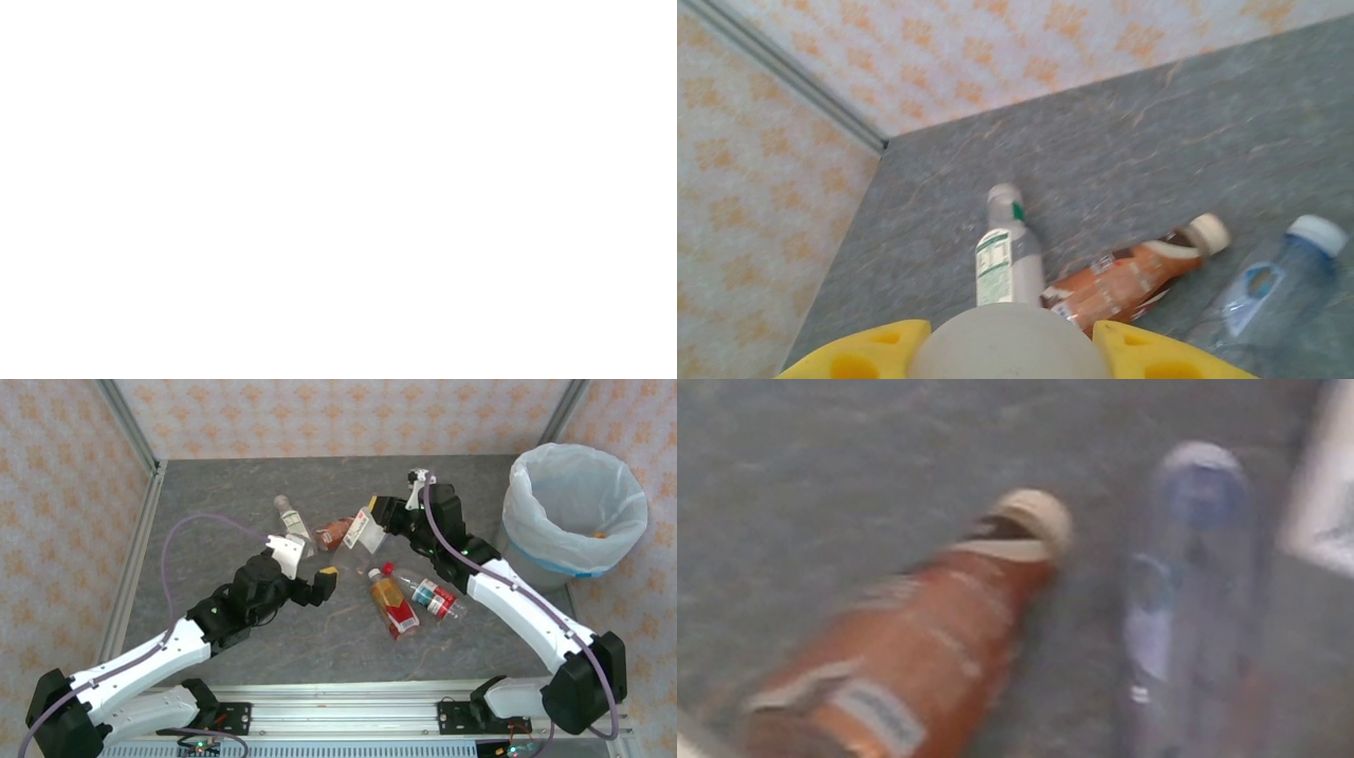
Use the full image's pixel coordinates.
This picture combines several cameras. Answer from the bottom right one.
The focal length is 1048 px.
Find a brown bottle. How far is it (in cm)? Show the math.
Pixel: (901, 687)
Endpoints: (868, 592), (988, 712)
Apparent size = √((988 - 868)² + (712 - 592)²) = 170 px
Real size ≈ 5.5 cm
Depth = focal length × real size / apparent size = 1048 × 5.5 / 170 = 33.9 cm
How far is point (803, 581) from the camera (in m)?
0.413
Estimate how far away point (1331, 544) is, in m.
0.160
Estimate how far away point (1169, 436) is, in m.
0.506
